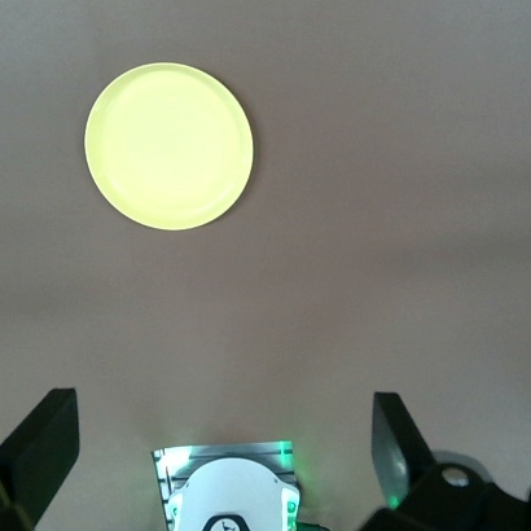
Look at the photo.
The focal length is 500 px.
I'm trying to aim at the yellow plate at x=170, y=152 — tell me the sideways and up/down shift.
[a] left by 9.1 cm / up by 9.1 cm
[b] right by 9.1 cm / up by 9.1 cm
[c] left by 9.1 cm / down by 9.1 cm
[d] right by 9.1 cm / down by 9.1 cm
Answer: a
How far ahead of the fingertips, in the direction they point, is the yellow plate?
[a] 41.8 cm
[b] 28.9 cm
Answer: a
